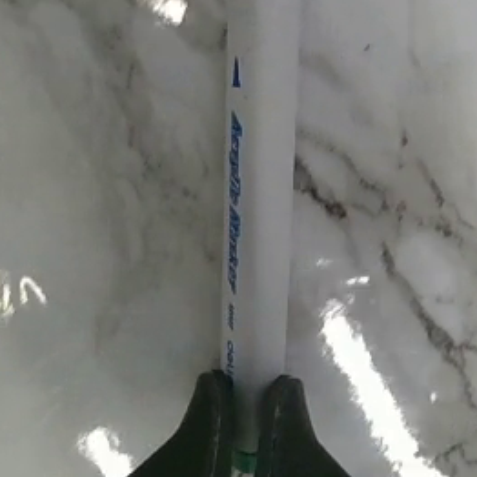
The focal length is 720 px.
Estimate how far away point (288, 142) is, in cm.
12.7
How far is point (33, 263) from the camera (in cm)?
13.6
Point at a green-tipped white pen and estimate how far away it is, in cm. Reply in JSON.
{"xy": [264, 17], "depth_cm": 11.9}
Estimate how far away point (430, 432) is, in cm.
15.5
